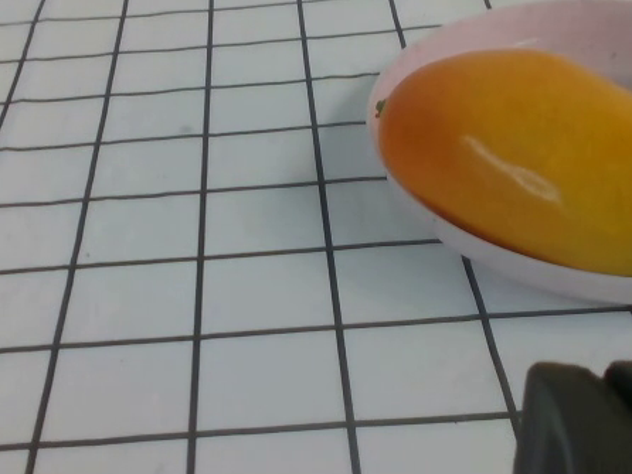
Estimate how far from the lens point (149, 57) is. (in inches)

16.4

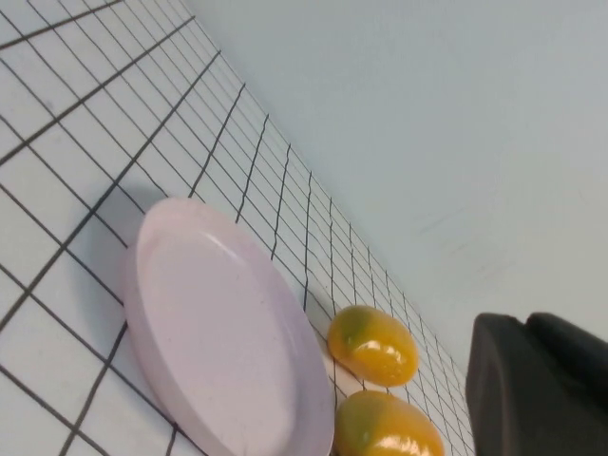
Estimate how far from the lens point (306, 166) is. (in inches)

28.8

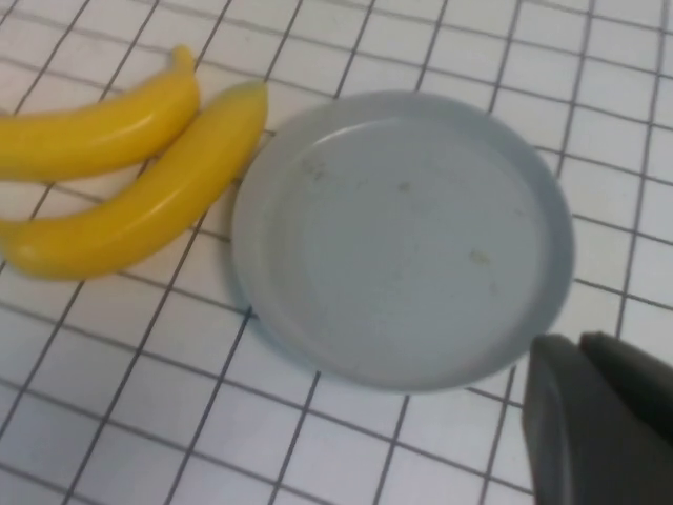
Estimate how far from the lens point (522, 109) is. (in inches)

15.2

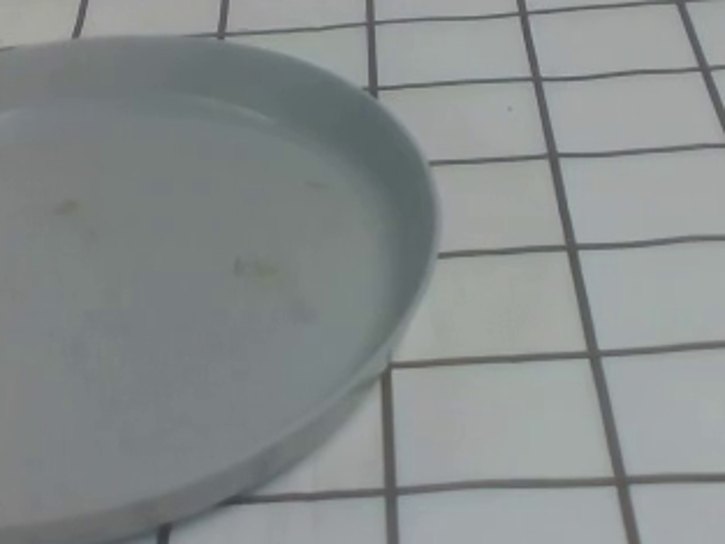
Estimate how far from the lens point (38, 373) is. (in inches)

12.3

